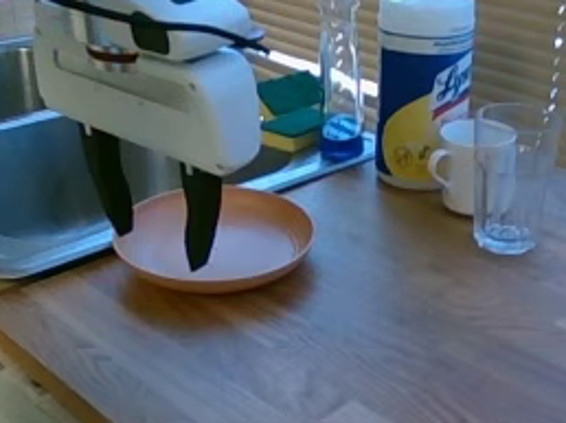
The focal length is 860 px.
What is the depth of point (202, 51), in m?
0.529
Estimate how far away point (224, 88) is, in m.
0.544
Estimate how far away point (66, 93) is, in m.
0.640
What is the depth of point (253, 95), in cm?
56.4
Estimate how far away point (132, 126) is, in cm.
61.0
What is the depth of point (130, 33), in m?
0.539
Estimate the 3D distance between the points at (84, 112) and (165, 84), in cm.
10.0
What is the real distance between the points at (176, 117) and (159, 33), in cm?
6.3
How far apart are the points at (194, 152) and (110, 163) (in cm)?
11.5
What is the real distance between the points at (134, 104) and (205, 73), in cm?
8.6
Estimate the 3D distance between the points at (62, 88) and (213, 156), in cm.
15.6
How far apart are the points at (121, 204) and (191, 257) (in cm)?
8.5
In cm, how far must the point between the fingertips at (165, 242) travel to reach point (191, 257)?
4.5
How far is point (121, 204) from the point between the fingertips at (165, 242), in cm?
4.7
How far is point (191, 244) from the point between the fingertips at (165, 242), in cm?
5.0
